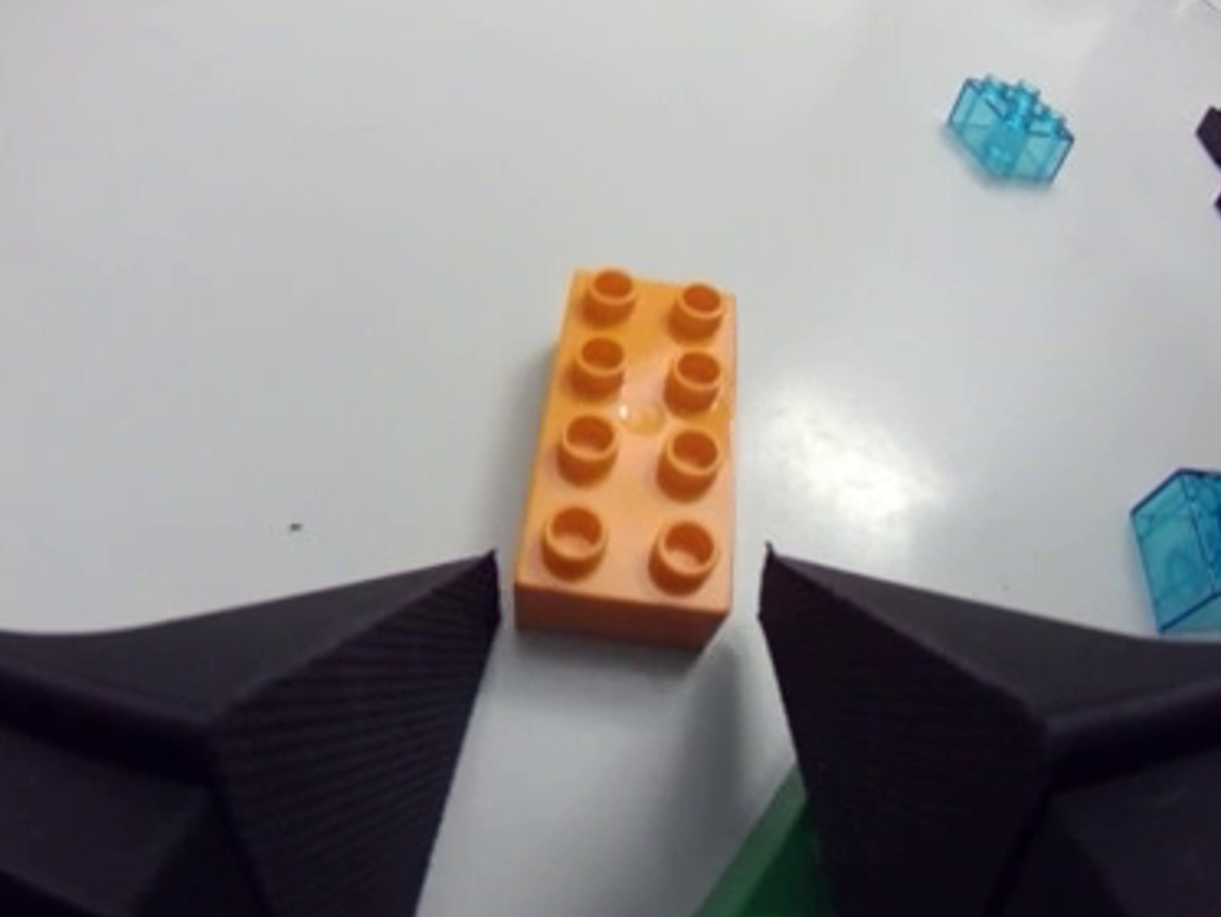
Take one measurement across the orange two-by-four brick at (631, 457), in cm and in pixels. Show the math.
True span ≈ 3.1 cm
Edge pixels: (537, 445), (735, 472)
Span in the image = √((735 - 537)² + (472 - 445)²) = 200 px
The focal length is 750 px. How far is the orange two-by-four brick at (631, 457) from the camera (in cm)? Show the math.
Depth = focal length × true span / span in the image = 750 × 3.1 / 200 = 11.6 cm
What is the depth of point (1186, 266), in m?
0.21
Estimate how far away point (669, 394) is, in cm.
12.2
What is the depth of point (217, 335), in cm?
14.2
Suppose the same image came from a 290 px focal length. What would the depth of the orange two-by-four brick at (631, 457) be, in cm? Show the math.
Depth = focal length × true span / span in the image = 290 × 3.1 / 200 = 4.5 cm
